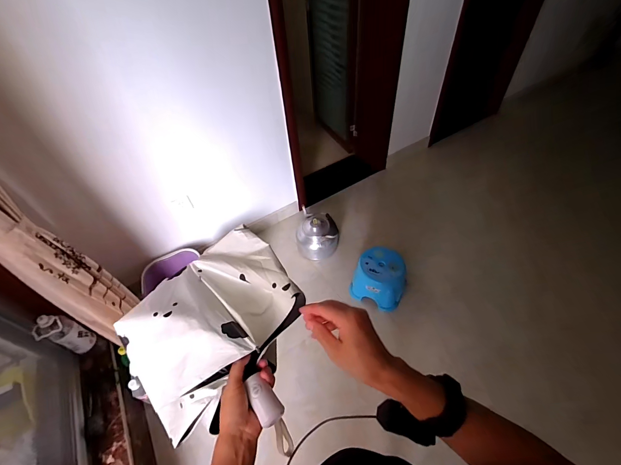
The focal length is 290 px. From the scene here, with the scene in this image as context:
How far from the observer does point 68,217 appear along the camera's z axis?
1.323 m

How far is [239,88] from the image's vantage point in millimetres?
1397

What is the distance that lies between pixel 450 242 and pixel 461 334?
56.8 centimetres

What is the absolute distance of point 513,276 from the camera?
4.989 ft

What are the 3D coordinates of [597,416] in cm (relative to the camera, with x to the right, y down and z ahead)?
(111.9, 72.0, 110.5)

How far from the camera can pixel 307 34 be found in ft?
7.941

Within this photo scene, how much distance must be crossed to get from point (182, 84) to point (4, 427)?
5.198 feet

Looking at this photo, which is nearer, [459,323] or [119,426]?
[119,426]

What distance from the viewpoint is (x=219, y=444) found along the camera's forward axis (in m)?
0.348

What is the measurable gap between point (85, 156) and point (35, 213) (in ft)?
1.012

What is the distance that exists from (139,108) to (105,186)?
1.307ft

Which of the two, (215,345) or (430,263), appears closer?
(215,345)

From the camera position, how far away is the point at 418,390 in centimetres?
30.4

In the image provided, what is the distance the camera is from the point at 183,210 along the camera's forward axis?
5.061 ft

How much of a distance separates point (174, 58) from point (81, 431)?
59.04 inches

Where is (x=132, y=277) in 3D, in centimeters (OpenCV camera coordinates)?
(-94.0, 24.1, 154.5)

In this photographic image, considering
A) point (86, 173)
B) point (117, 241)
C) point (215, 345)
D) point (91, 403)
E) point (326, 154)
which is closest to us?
point (215, 345)

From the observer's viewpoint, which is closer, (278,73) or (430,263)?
(278,73)

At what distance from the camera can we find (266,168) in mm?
1672

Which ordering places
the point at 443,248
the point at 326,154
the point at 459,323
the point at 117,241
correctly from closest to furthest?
the point at 117,241, the point at 459,323, the point at 443,248, the point at 326,154

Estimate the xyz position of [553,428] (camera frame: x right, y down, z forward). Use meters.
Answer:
(1.083, 0.873, 1.267)

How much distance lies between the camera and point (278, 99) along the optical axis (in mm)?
1460

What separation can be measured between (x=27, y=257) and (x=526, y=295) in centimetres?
209.2
